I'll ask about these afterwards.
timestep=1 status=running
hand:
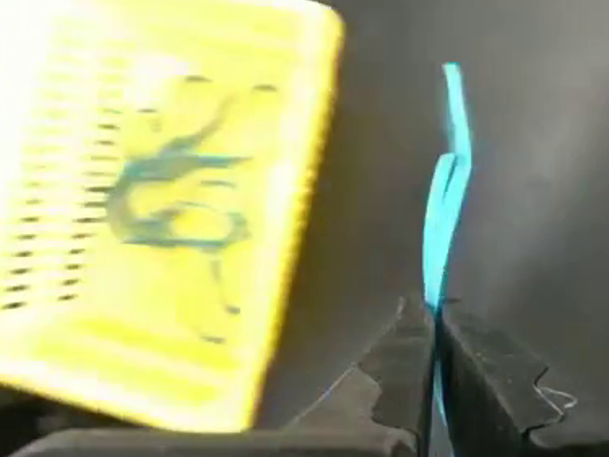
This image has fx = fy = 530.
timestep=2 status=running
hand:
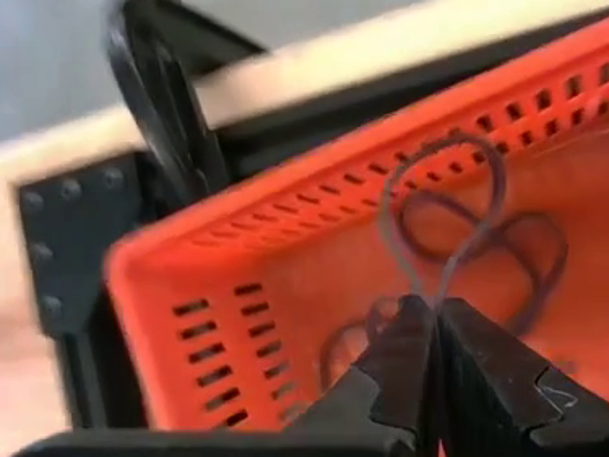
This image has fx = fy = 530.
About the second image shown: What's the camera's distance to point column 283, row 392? I'd say 18.0 centimetres.
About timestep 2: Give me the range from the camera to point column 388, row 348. Close to 8.0 centimetres.
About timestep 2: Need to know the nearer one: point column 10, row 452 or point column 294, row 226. The nearer one is point column 294, row 226.
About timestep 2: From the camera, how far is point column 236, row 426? 16.4 centimetres or so.
